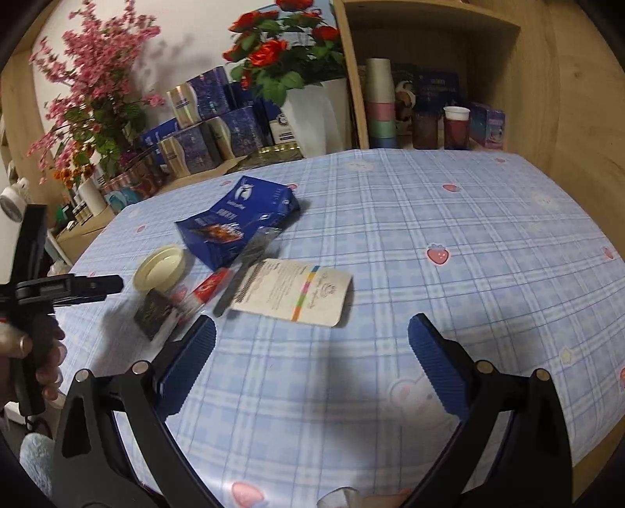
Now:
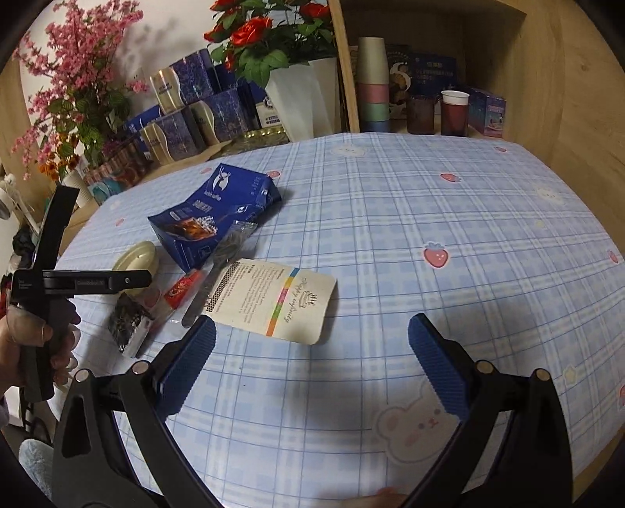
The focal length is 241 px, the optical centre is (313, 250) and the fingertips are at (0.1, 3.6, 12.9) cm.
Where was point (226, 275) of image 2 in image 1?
[254, 272]
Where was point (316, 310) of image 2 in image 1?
[336, 299]
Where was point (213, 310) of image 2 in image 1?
[243, 301]
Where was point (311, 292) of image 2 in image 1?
[330, 284]
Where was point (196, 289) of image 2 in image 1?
[226, 284]
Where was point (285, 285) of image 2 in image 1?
[308, 278]
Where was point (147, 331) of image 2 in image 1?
[176, 322]
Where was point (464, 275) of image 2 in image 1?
[463, 270]
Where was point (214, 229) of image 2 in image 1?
[240, 233]
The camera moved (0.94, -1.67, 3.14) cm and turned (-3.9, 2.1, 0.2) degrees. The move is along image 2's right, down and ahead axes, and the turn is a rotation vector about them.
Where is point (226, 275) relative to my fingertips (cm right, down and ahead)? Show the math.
Same point in image 1: (254, 272)
Lens distortion: too large to triangulate
Depth: about 20.7 cm
Right of the camera: about -7.8 cm
Down from the camera: about 2.3 cm
Offset = (right, down, depth) - fingertips = (-7.8, 2.3, 20.7) - (0.1, 3.6, 12.9) = (-7.9, -1.3, 7.8) cm
Is that point where the fingertips would close? no
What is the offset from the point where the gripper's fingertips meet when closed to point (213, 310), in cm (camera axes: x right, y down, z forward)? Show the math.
Same point in image 1: (243, 301)
Lens distortion: too large to triangulate
Depth: about 18.3 cm
Right of the camera: about -8.2 cm
Down from the camera: about 5.0 cm
Offset = (right, down, depth) - fingertips = (-8.2, 5.0, 18.3) - (0.1, 3.6, 12.9) = (-8.3, 1.4, 5.4) cm
Is that point where the fingertips would close? no
